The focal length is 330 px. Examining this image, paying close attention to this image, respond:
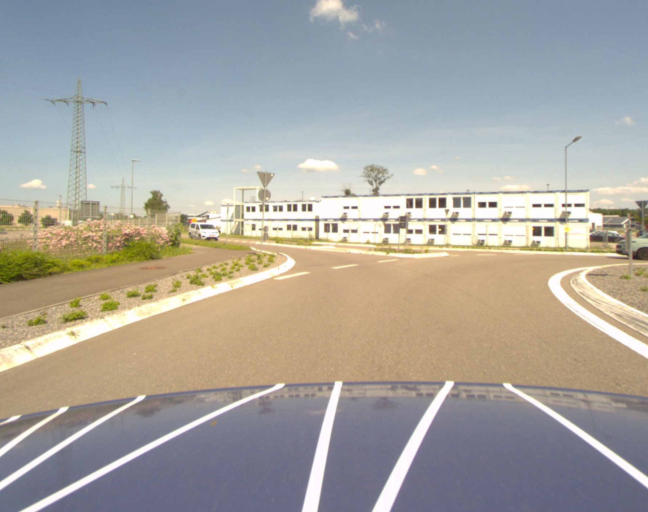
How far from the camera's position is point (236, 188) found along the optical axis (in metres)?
57.0

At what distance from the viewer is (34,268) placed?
861cm

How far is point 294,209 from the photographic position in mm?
48736

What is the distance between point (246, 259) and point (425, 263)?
812cm

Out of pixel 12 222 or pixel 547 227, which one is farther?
pixel 547 227

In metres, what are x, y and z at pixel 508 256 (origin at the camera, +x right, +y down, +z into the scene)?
(10.56, -0.01, 18.35)

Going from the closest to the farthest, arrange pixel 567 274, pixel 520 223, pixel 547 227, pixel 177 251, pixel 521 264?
pixel 567 274 < pixel 521 264 < pixel 177 251 < pixel 520 223 < pixel 547 227

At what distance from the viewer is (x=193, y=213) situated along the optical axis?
65.7 metres

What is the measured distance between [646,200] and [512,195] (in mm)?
9766

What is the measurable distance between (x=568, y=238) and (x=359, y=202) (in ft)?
68.7

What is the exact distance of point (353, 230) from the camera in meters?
39.3

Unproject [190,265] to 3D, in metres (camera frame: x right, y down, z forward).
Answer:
(-5.03, 0.28, 12.82)

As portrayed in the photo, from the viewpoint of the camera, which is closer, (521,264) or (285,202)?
(521,264)

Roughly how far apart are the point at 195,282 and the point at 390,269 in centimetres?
658

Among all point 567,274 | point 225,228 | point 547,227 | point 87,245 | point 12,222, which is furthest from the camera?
point 225,228

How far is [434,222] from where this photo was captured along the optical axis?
34436 millimetres

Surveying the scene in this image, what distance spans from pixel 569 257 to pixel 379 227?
20193 millimetres

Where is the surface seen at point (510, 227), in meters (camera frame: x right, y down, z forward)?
(18.53, -2.83, 31.57)

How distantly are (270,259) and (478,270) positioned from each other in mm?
7834

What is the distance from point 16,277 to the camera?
806cm

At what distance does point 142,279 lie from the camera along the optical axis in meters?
9.52

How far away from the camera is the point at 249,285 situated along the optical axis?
28.5 ft

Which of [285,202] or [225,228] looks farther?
[225,228]
